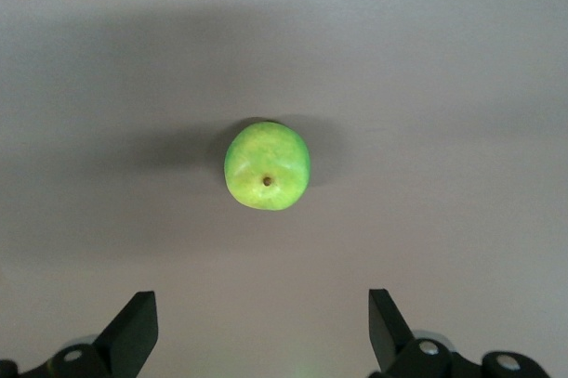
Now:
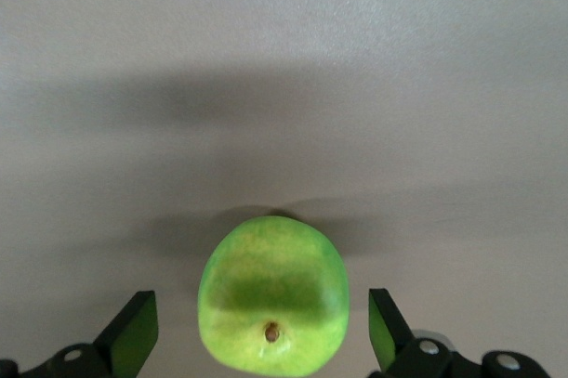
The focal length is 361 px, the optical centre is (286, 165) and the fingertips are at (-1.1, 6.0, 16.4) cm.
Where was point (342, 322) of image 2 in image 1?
[305, 176]
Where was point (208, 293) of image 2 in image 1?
[233, 160]
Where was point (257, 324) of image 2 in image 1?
[259, 175]
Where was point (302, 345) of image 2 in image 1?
[283, 187]
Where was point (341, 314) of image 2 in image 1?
[305, 173]
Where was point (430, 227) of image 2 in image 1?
[364, 132]
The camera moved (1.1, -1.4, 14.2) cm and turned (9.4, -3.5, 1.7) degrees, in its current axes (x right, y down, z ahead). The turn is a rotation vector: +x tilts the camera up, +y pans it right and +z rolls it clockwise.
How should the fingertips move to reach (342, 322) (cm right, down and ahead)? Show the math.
Same point in image 1: (305, 176)
Lens distortion: small
Corrected for the turn = (305, 176) rotated by (-9.4, 3.5, -1.7) degrees = (329, 235)
Parallax in y = 235 - 322 = -87 px
Pixels from centre = 235 - 165 = 70 px
Depth = (focal length * move down - pixels from centre * move ahead) / parallax = (361 * (-1.4) - 70 * 14.2) / (-87) = (-505.4 - 994) / (-87) = -1499.4 / (-87) = 17.2 cm
Right of the camera = (x - centre x) * depth / focal length = (342 - 286) * 17.2 / 361 = 2.7 cm
Down from the camera = (y - centre y) * depth / focal length = (322 - 165) * 17.2 / 361 = 7.5 cm
From the fingertips = (right, down, depth) - fingertips = (2.7, 7.5, 17.2) - (-1.1, 6.0, 16.4) = (3.8, 1.5, 0.8) cm
Between the fingers? maybe
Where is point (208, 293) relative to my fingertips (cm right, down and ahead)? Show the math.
Same point in image 1: (233, 160)
Lens distortion: small
Corrected for the turn = (233, 160) rotated by (-9.4, 3.5, -1.7) degrees = (256, 221)
Parallax in y = 221 - 293 = -72 px
Pixels from centre = 221 - 165 = 56 px
Depth = (focal length * move down - pixels from centre * move ahead) / parallax = (361 * (-1.4) - 56 * 14.2) / (-72) = (-505.4 - 795.2) / (-72) = -1300.6 / (-72) = 18.1 cm
Right of the camera = (x - centre x) * depth / focal length = (208 - 286) * 18.1 / 361 = -3.9 cm
Down from the camera = (y - centre y) * depth / focal length = (293 - 165) * 18.1 / 361 = 6.4 cm
From the fingertips = (right, down, depth) - fingertips = (-3.9, 6.4, 18.1) - (-1.1, 6.0, 16.4) = (-2.8, 0.4, 1.7) cm
Between the fingers? no
